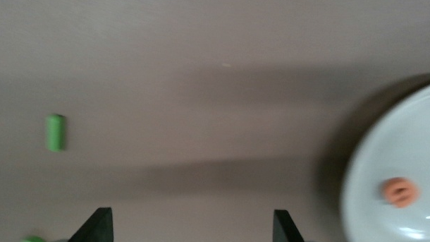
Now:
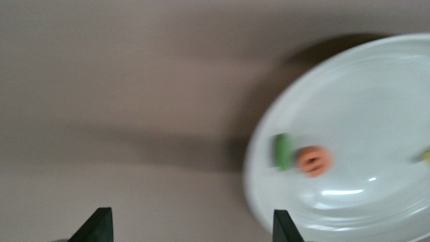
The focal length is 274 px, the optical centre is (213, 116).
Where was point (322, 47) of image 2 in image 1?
[400, 86]
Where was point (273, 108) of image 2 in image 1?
[367, 141]
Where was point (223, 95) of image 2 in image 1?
[312, 133]
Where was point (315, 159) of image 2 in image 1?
[402, 190]
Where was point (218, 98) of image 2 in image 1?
[308, 136]
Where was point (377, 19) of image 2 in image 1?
out of view
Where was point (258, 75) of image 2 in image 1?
[344, 114]
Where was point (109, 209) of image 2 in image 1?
on the gripper
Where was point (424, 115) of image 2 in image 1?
out of view
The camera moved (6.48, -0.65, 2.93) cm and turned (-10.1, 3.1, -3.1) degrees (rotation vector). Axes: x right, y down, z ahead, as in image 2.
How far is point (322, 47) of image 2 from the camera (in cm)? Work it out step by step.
Same point in image 1: (400, 86)
Lens distortion: small
Without the rotation = (400, 86) rotated by (10.1, -3.1, 3.1) degrees = (387, 48)
Disparity in x = 387 - 322 = 65 px
Pixels from centre = 387 - 213 = 174 px
Depth = (focal length * move right - pixels from centre * move ahead) / disparity = (274 * 6.48 - 174 * 2.93) / 65 = (1775.52 - 509.82) / 65 = 1265.7 / 65 = 19.5 cm
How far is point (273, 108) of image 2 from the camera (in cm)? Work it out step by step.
Same point in image 1: (367, 141)
Lens distortion: small
Without the rotation = (367, 141) rotated by (10.1, -3.1, 3.1) degrees = (347, 100)
Disparity in x = 347 - 273 = 74 px
Pixels from centre = 347 - 213 = 134 px
Depth = (focal length * move right - pixels from centre * move ahead) / disparity = (274 * 6.48 - 134 * 2.93) / 74 = (1775.52 - 392.62) / 74 = 1382.9 / 74 = 18.7 cm
